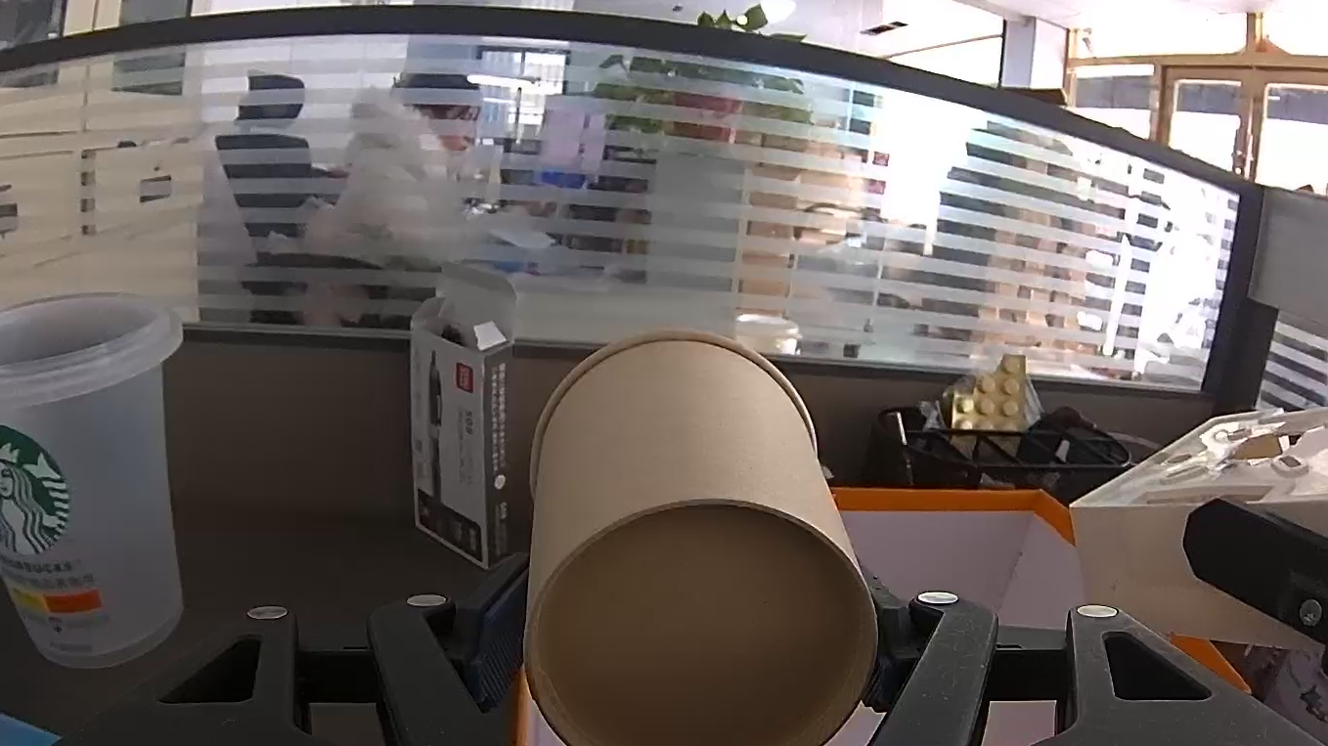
In the camera view, which way is the brown paper cup from the small carton near (460, 334): left or right?
right
Taking the brown paper cup as the starting point, is the small carton near (460, 334) up or down in the frame?
up
To get to the brown paper cup, which way along the depth axis does the small carton near (460, 334) move, closer to the camera or farther from it?
closer
